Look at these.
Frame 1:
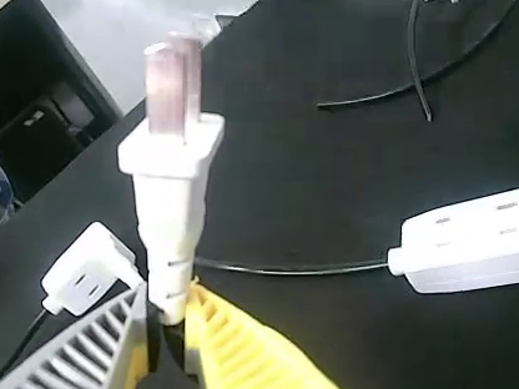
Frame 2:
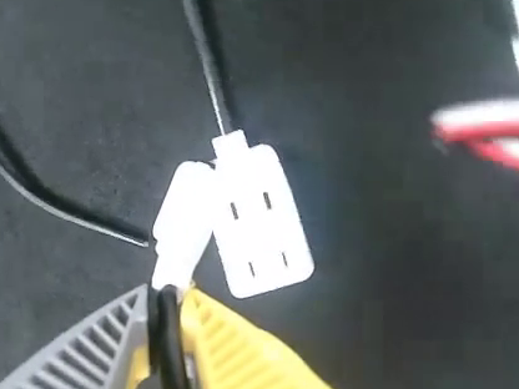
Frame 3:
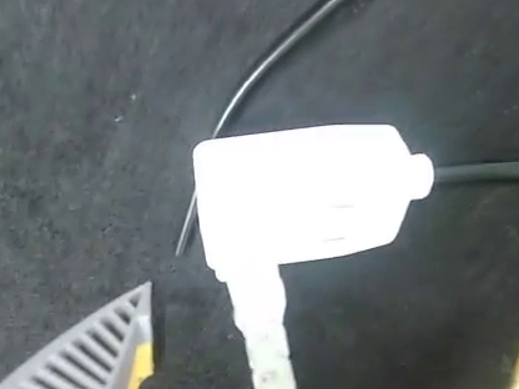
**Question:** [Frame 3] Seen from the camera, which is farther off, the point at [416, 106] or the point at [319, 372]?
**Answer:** Given the point at [416, 106] and the point at [319, 372], the farther one from the lens is the point at [319, 372].

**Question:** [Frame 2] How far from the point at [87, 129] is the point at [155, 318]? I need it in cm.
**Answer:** A straight line from the point at [155, 318] to the point at [87, 129] would be 10.1cm long.

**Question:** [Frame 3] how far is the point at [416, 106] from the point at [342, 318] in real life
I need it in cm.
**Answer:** The estimated distance from the point at [416, 106] to the point at [342, 318] is 6.6cm.

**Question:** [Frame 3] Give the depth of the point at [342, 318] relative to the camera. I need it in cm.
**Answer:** The point at [342, 318] lies at roughly 17.4cm from the camera.

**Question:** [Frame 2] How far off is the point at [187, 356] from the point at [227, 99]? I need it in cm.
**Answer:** The 3D distance between the point at [227, 99] and the point at [187, 356] comes to 11.1cm.

